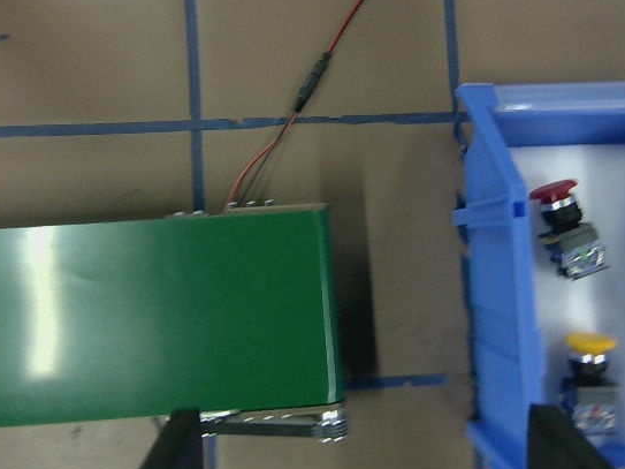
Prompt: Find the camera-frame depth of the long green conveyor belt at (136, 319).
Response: About 41 centimeters.

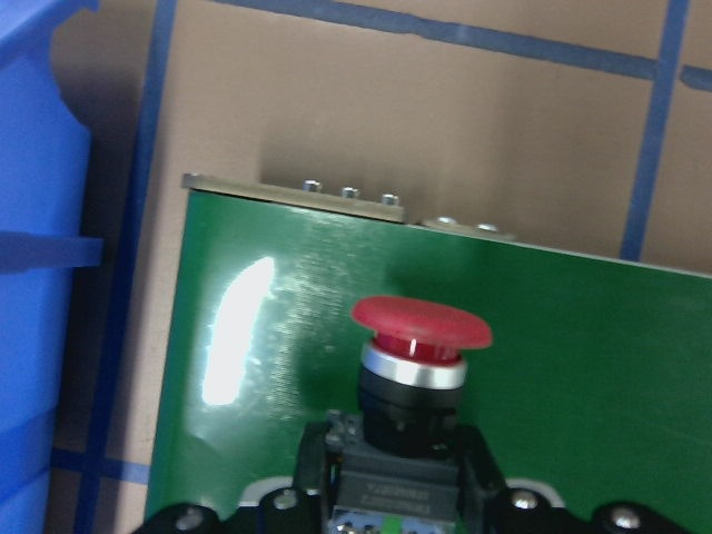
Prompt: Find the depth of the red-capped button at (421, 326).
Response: About 14 centimeters.

